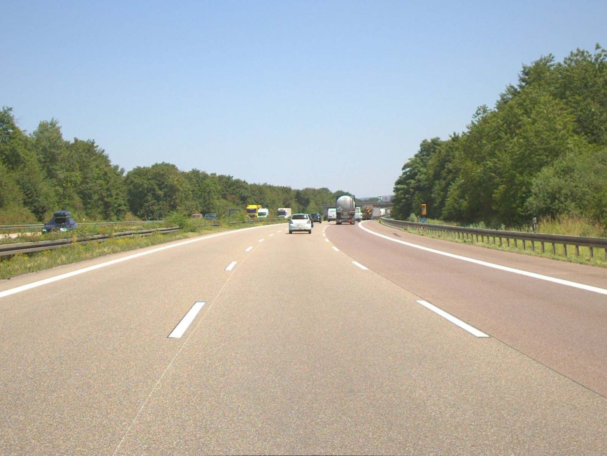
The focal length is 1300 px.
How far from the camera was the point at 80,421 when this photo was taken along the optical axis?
963cm

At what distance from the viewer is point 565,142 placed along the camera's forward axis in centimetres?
7910

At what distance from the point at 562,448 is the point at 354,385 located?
3.34 meters

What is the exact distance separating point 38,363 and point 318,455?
5648 millimetres

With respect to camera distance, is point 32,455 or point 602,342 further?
point 602,342

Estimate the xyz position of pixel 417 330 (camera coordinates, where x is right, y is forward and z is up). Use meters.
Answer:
(1.51, 17.23, -1.34)

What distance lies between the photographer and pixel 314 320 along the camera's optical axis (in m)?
18.8

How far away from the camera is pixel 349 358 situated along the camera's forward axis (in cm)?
1390

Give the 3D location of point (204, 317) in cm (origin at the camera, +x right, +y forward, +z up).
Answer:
(-148, 1936, -131)

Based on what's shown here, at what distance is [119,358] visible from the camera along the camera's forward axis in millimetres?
13843

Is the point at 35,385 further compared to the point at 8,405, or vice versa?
the point at 35,385

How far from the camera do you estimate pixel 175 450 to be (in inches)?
333

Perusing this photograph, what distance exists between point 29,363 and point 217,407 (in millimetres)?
3648

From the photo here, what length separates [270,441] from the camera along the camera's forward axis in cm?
876

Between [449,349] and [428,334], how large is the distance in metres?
1.70

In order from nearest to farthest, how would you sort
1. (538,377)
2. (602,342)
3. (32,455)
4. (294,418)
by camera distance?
(32,455), (294,418), (538,377), (602,342)

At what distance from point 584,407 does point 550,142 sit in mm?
71084

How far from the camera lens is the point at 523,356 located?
46.7ft

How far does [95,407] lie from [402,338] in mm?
6534

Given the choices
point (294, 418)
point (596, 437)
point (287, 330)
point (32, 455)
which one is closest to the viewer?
point (32, 455)

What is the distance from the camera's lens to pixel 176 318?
19081 millimetres

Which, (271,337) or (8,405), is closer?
(8,405)

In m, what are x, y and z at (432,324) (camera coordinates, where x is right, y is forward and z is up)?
(1.79, 18.06, -1.33)
